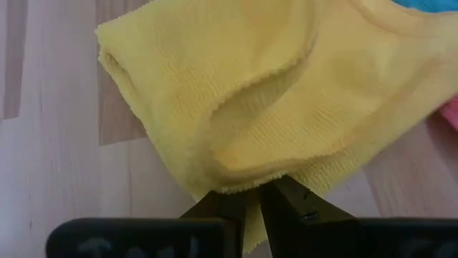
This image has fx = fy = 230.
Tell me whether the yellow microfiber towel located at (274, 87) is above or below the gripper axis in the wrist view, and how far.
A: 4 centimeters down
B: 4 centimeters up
B
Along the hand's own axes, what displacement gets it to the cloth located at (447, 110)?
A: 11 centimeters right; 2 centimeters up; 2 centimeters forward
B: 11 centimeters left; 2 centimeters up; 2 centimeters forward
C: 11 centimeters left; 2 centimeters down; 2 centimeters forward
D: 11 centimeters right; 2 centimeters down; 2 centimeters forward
A
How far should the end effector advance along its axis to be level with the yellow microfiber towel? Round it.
2 centimeters
